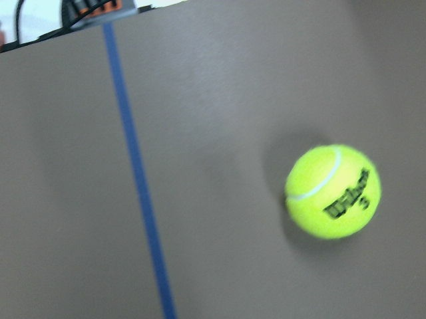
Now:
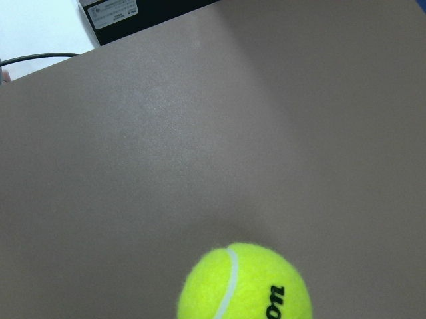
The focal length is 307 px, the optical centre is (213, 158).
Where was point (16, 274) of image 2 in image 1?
[177, 140]
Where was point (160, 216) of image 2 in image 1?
[277, 117]
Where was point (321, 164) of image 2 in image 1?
[401, 98]
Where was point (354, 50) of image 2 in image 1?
out of view
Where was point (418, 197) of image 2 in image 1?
out of view
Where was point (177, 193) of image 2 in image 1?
[290, 102]
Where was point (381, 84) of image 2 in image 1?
out of view
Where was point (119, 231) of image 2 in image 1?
[247, 123]
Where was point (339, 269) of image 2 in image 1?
[401, 173]
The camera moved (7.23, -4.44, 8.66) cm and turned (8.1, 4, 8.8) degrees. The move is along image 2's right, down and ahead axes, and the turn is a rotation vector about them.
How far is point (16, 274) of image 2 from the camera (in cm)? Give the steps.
In image 1: (177, 140)
Lens distortion: small
With the camera's turn undone = (177, 140) rotated by (-8.1, -4, -8.8) degrees = (156, 191)
Shift in x = 156 - 16 = 140 px
Pixels from centre = 156 - 213 = -57 px
Depth = (focal length * move right - pixels from centre * move ahead) / shift = (307 * 7.23 - (-57) * 8.66) / 140 = (2219.61 - (-493.62)) / 140 = 2713.23 / 140 = 19.4 cm
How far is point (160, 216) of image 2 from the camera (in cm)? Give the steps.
In image 1: (277, 117)
Lens distortion: small
With the camera's turn undone = (277, 117) rotated by (-8.1, -4, -8.8) degrees = (251, 153)
Shift in x = 251 - 160 = 91 px
Pixels from centre = 251 - 213 = 38 px
Depth = (focal length * move right - pixels from centre * move ahead) / shift = (307 * 7.23 - 38 * 8.66) / 91 = (2219.61 - 329.08) / 91 = 1890.53 / 91 = 20.8 cm
